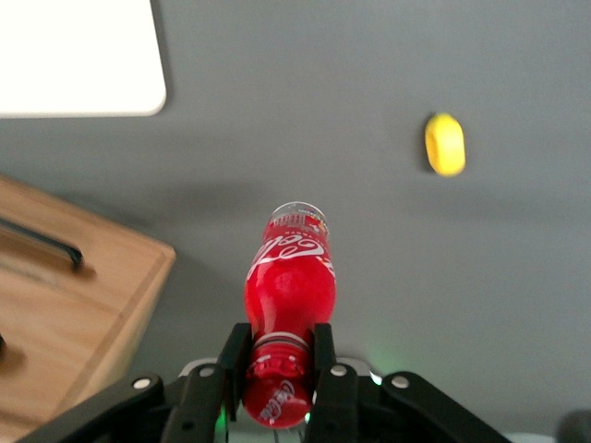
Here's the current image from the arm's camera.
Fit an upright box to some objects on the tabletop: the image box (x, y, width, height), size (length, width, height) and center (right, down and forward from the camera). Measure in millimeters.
yellow oval object: [425, 114, 40, 62]; [77, 43, 49]; [200, -107, 482] mm

